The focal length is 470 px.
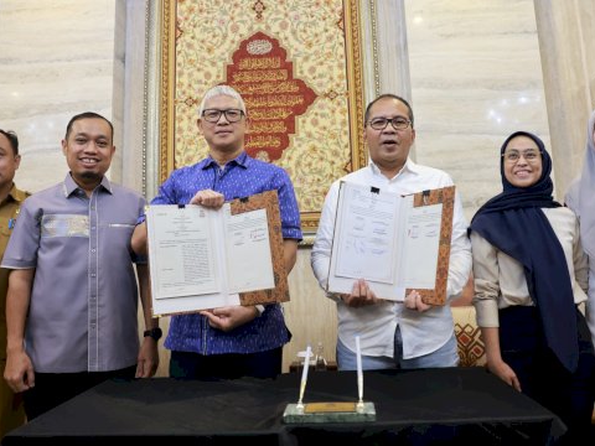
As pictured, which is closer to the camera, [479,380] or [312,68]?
[479,380]

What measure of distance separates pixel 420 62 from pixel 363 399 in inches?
99.4

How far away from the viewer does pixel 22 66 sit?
3.27 m

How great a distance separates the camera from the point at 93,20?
10.7 ft

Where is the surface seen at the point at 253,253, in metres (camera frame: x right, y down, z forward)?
(-0.12, 0.09, 1.35)

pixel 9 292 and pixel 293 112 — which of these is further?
pixel 293 112

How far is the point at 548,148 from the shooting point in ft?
9.49

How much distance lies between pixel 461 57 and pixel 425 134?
56 cm

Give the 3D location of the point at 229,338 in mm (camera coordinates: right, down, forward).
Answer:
(-215, 370, 1517)

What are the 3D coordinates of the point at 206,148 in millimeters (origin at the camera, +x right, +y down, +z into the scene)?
(-613, -507, 3215)

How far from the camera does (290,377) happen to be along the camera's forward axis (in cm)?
127

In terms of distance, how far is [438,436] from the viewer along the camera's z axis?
863mm

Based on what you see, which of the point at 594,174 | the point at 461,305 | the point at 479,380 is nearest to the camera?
the point at 479,380

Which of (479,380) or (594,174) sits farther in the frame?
(594,174)

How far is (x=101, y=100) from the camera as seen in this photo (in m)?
3.19

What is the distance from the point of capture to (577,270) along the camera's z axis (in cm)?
168

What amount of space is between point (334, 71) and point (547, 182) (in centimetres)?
185

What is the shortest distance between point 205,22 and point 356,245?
253 cm

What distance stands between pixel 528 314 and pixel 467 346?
1040 mm

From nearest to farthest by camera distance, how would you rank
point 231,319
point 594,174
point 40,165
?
point 231,319, point 594,174, point 40,165

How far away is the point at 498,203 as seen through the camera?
1711 mm

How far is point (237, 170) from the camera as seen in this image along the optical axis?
1.70 meters

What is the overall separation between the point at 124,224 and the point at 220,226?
61 cm
